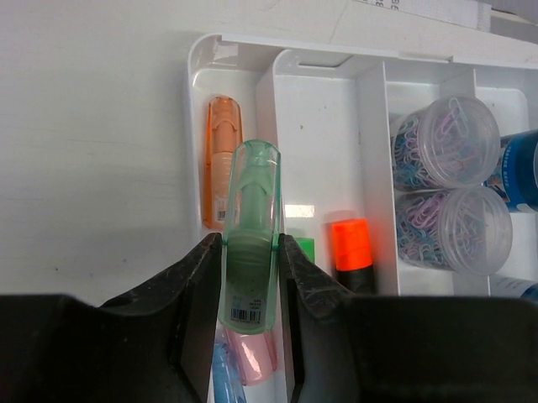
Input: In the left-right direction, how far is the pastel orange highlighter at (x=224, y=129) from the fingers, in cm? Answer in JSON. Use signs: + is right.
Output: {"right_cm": -1.9}
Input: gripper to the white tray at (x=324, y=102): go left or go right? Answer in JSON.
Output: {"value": "right"}
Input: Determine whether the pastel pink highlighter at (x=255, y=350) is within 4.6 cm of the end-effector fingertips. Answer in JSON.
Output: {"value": false}
